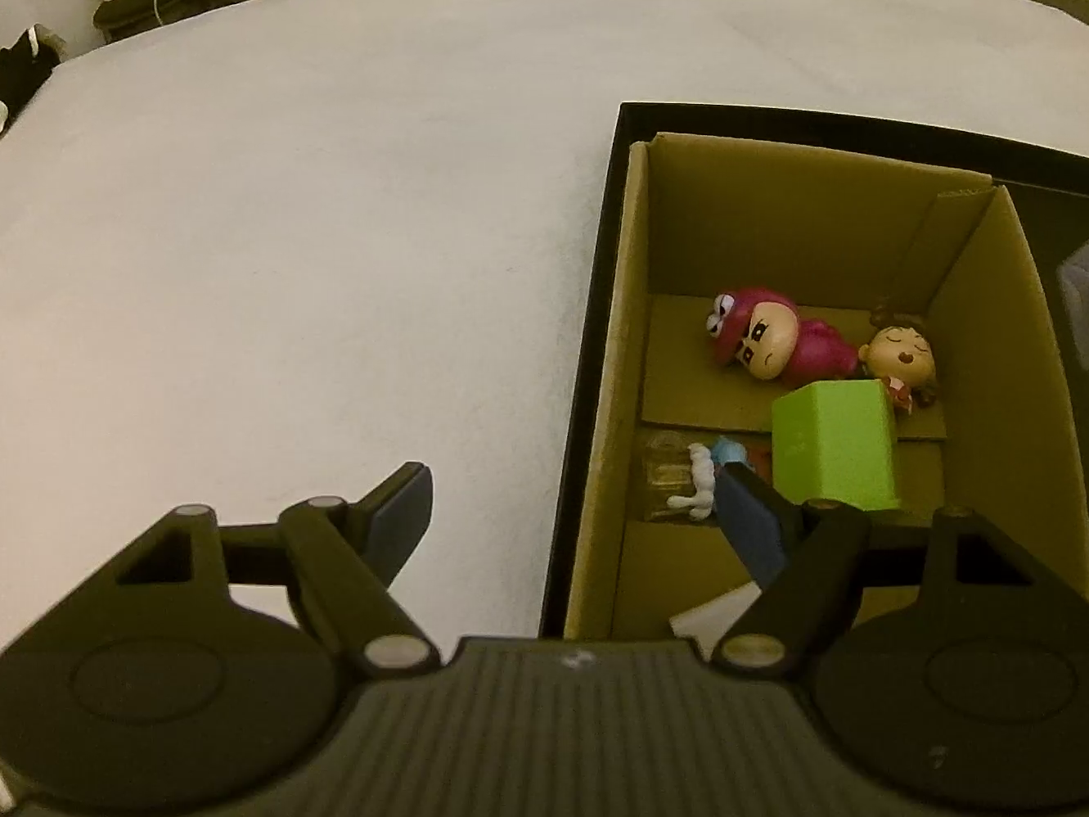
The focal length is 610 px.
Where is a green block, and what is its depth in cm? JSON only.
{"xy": [834, 434], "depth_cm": 19.2}
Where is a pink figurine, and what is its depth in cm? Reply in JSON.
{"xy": [757, 327], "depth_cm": 23.3}
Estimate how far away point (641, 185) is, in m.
0.203
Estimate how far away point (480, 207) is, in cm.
35.0
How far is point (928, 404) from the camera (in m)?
0.233
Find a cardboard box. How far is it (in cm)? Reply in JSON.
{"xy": [839, 231], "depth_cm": 23.2}
